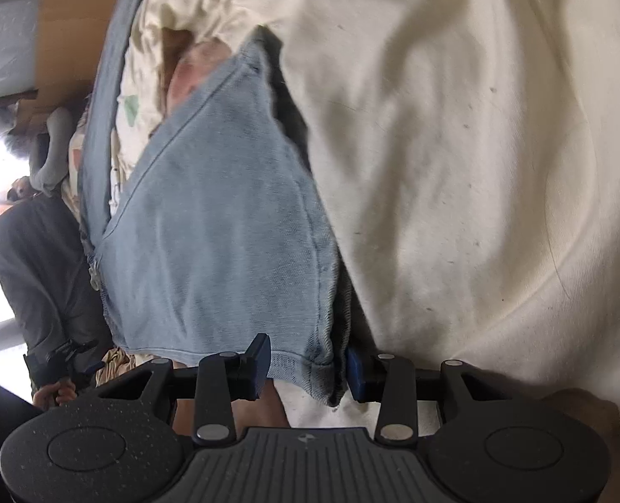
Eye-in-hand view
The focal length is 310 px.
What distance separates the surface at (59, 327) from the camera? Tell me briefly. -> It's roughly 74.4 centimetres from the lens.
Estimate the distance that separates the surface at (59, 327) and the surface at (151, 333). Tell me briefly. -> Close to 64.9 centimetres.
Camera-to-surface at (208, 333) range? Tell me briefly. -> About 26.3 centimetres.
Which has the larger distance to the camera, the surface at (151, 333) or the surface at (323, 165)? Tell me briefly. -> The surface at (151, 333) is further away.
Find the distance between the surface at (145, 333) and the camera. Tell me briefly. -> It's roughly 46.9 centimetres from the lens.
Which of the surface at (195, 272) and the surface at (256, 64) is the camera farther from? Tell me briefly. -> That would be the surface at (195, 272).
